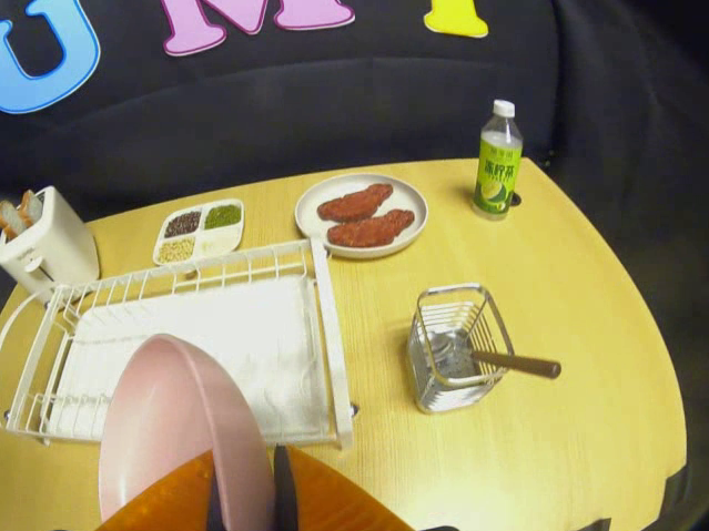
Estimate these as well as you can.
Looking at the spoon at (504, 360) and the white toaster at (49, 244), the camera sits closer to the spoon.
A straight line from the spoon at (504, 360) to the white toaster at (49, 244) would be 60.4 centimeters long.
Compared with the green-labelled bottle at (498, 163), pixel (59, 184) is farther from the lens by 11.9 centimeters.
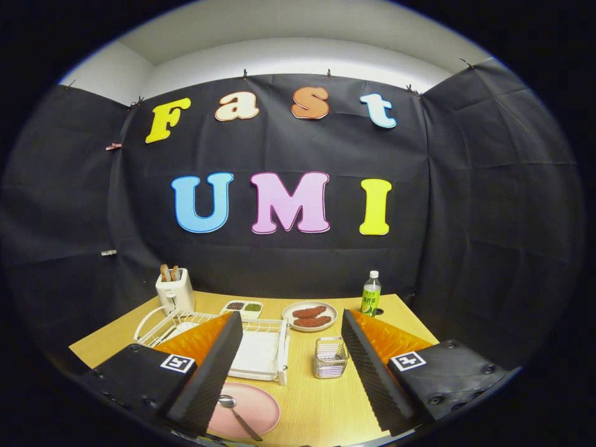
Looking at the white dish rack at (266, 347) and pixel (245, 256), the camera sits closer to the white dish rack at (266, 347).
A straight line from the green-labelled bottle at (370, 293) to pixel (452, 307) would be 58.0 centimeters long.
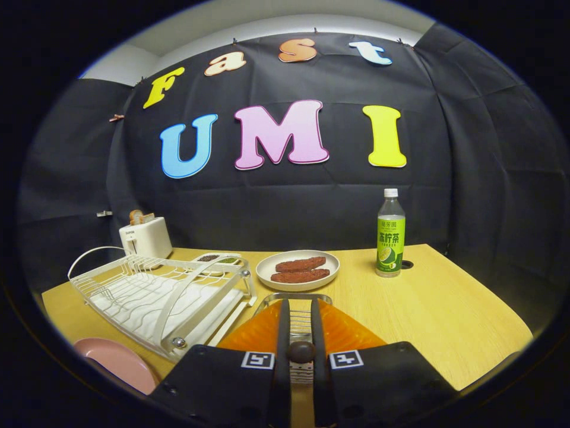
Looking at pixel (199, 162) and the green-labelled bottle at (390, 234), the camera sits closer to the green-labelled bottle at (390, 234).
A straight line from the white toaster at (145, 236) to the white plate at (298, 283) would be 49.3 centimeters long.
